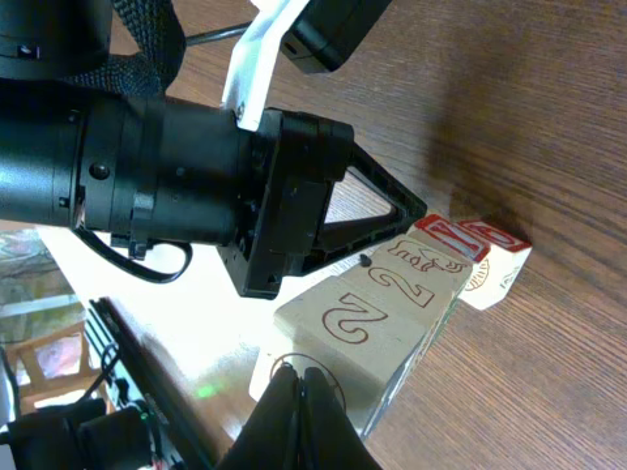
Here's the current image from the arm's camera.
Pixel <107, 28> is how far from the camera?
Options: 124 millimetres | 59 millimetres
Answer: 124 millimetres
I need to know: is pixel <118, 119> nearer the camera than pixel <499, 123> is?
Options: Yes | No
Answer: Yes
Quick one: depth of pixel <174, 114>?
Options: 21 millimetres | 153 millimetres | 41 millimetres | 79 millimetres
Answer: 153 millimetres
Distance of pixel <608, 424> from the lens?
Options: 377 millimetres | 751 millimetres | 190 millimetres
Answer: 190 millimetres
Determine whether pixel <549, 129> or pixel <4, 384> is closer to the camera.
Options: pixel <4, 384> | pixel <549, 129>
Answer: pixel <549, 129>
